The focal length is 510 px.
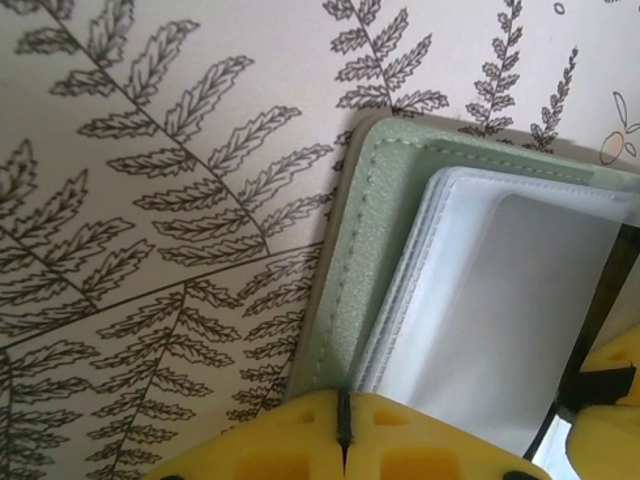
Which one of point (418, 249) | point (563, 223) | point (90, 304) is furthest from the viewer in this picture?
point (563, 223)

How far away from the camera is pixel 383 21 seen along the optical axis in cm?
7.2

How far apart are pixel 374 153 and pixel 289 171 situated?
0.044ft

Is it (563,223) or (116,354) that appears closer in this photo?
(116,354)

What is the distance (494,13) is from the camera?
0.268 ft

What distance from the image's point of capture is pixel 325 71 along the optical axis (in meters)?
0.071

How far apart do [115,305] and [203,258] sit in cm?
1.3

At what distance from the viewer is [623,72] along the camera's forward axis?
0.346 feet

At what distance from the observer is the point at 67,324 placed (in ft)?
0.218

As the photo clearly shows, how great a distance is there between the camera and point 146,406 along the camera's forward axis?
0.254 feet

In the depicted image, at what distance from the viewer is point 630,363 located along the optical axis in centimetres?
12.7

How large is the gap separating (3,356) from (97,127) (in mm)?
31

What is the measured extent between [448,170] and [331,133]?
0.022 meters

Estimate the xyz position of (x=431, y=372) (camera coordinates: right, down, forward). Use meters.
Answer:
(0.023, 0.027, 0.103)

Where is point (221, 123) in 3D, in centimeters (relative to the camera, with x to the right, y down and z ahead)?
(-1.3, -1.5, 6.6)

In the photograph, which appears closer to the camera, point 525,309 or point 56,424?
point 56,424

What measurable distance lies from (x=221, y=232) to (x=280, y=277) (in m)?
0.013

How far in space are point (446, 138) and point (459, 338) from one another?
4.2 centimetres

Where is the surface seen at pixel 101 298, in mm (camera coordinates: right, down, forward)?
(-29, 8, 67)

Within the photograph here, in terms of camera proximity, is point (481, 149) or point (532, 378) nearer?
point (481, 149)

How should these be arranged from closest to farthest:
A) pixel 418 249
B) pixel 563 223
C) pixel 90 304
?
pixel 90 304, pixel 418 249, pixel 563 223

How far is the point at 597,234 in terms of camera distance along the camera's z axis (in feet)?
0.383

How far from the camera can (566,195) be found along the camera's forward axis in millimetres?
104
